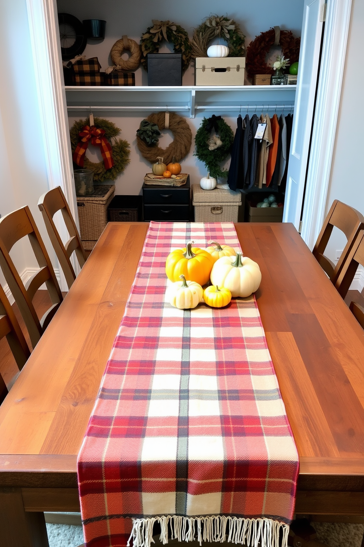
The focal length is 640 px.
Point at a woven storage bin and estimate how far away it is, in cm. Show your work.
Location: (94, 213)
Edges: (84, 247), (102, 184)
Size in the image = sqrt((102 - 84)^2 + (247 - 184)^2) = 66 px
True size: about 47.0 cm
Depth = focal length * true size / size in the image = 640 * 47.0 / 66 = 455.8 cm
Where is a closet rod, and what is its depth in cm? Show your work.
Location: (129, 107)
Edges: (67, 107), (189, 107)
Size in the image = 189 - 67 = 122 px
True size: about 90.1 cm
Depth = focal length * true size / size in the image = 640 * 90.1 / 122 = 472.7 cm
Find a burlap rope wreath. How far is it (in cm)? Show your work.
Location: (174, 145)
Edges: (145, 159), (186, 122)
Size in the image = sqrt((186 - 145)^2 + (159 - 122)^2) = 55 px
True size: about 41.3 cm
Depth = focal length * true size / size in the image = 640 * 41.3 / 55 = 480.6 cm
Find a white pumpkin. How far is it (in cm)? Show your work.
Location: (237, 275)
Edges: (212, 267), (259, 282)
Size in the image = sqrt((259 - 212)^2 + (282 - 267)^2) = 49 px
True size: about 20.0 cm
Depth = focal length * true size / size in the image = 640 * 20.0 / 49 = 261.2 cm
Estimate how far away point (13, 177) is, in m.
3.860
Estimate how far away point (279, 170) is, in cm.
461.0
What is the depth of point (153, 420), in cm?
220.5
